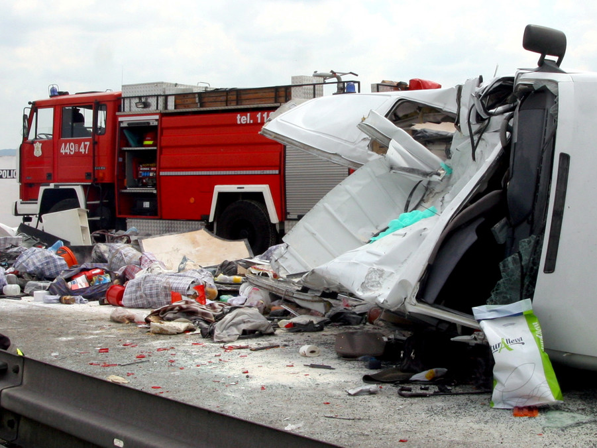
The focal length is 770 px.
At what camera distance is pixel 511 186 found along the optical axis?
14.9 feet

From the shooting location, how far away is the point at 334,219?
21.6 feet

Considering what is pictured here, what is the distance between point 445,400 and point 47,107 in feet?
36.3

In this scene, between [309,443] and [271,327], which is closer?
[309,443]

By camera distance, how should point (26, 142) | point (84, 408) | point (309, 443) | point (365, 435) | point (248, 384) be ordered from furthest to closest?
point (26, 142) > point (248, 384) > point (365, 435) > point (84, 408) > point (309, 443)

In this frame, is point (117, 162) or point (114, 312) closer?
point (114, 312)

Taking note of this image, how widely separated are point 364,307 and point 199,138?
7.21 m

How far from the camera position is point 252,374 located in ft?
17.1

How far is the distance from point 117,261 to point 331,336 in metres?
4.49

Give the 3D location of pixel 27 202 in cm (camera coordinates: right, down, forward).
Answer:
(-488, -39, 1413)

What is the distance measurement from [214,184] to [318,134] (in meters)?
5.28

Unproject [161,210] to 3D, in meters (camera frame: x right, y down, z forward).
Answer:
(-2.23, -0.22, 12.64)

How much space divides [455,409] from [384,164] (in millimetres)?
2662

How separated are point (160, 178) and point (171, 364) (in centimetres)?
735

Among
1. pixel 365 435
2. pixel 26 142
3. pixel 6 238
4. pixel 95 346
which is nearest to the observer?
pixel 365 435

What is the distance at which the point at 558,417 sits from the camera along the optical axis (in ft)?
13.4

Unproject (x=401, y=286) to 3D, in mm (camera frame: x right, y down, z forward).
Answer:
(621, 376, 4597)

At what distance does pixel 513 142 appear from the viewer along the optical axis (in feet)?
15.1

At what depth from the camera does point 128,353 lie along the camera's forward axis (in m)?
6.00

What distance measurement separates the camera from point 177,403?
8.88 feet

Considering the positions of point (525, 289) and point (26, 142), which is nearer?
point (525, 289)

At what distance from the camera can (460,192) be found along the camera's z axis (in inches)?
188

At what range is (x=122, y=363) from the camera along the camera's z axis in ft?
18.4
